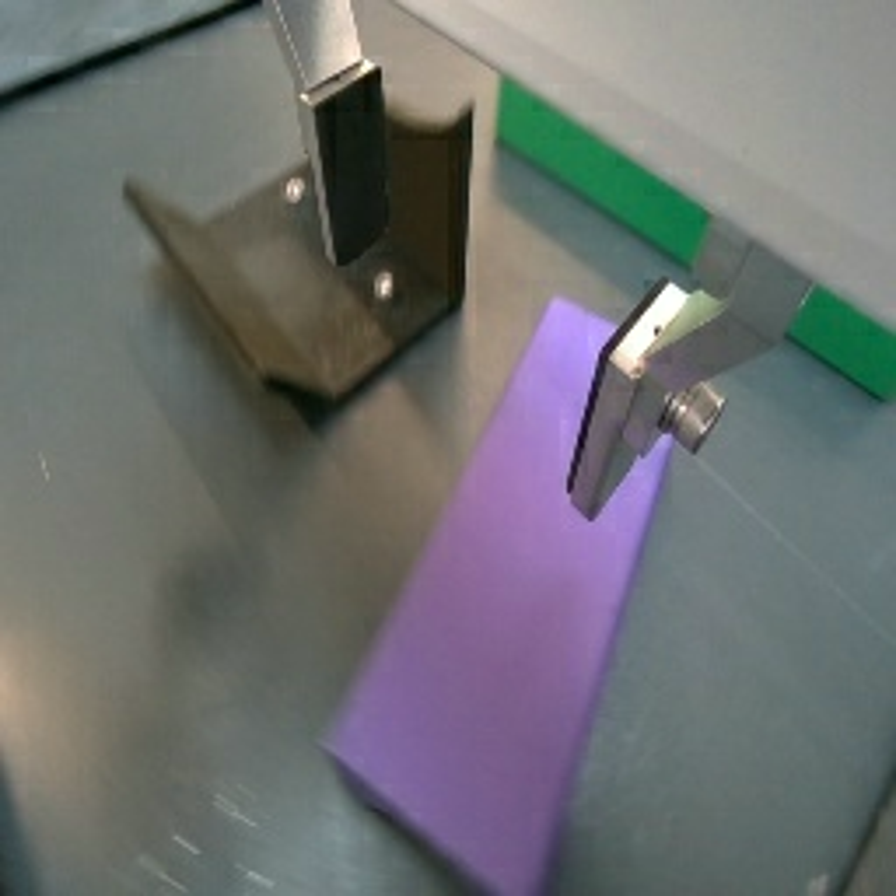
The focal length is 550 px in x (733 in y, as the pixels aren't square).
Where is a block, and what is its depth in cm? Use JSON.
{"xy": [467, 719], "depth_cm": 14.3}
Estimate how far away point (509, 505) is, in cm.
17.3
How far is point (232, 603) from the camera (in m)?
0.195
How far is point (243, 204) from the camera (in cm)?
28.8
